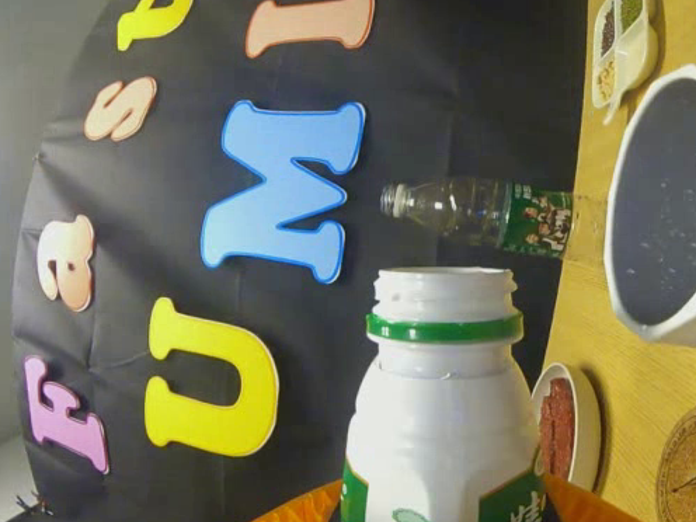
Q1. Give a pixel on the white juice bottle, and its distance along the optical axis in centimeters. (Use 'absent' if it's out of view.)
A1. (438, 449), 9 centimeters

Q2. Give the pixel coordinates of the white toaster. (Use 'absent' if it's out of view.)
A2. absent

Q3. Is a green label in the frame? Return a boolean.
A3. True

